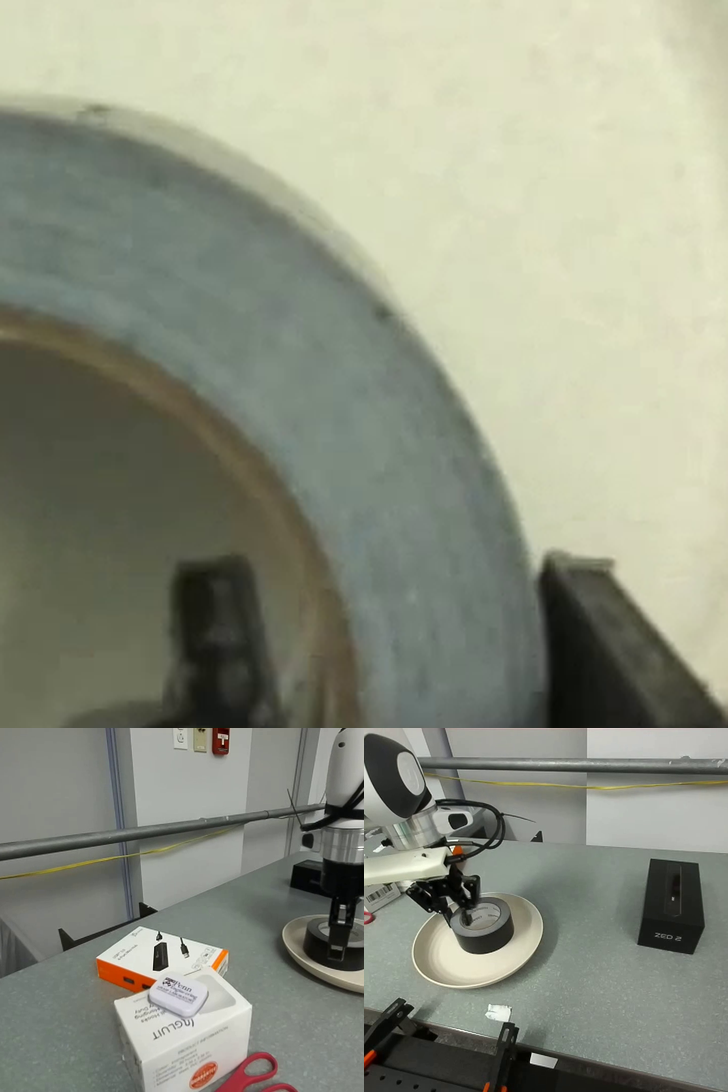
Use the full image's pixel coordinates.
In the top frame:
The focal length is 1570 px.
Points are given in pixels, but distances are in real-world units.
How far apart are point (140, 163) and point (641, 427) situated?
83mm

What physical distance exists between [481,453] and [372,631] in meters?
0.020

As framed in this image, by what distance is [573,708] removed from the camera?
163mm

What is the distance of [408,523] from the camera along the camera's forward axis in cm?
14.8

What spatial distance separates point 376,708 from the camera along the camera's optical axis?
0.147 meters

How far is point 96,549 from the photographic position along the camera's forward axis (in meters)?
0.199

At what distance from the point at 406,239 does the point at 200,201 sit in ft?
0.185

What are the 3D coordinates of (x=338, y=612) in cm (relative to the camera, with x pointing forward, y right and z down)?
(14.6, -0.3, 2.3)

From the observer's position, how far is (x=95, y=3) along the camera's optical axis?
0.621 feet

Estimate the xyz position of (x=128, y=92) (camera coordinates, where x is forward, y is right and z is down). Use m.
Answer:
(0.191, -0.029, -0.033)

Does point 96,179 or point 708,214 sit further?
point 708,214

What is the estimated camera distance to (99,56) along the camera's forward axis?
0.624 ft

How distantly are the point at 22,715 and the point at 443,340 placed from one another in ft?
0.242

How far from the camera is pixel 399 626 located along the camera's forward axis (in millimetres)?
147

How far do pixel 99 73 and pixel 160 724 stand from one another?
0.093 meters

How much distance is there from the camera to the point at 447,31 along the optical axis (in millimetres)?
192

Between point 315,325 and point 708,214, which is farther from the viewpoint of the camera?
point 708,214

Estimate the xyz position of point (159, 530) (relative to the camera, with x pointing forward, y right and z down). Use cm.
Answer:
(19.9, -2.6, 2.1)

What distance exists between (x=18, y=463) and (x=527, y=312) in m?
0.066

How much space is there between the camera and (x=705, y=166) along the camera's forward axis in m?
0.195
